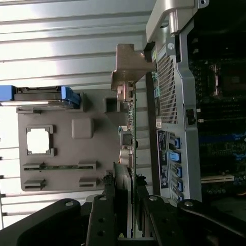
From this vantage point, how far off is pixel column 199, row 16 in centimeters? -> 34.0 centimetres
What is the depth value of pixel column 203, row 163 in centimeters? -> 41.6 centimetres
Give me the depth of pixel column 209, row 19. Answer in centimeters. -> 35.5 centimetres
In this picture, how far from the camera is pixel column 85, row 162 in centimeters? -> 40.8 centimetres
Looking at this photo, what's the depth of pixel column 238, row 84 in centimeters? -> 41.7 centimetres
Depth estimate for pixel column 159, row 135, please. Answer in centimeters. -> 41.2 centimetres
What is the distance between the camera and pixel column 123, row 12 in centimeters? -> 41.9 centimetres
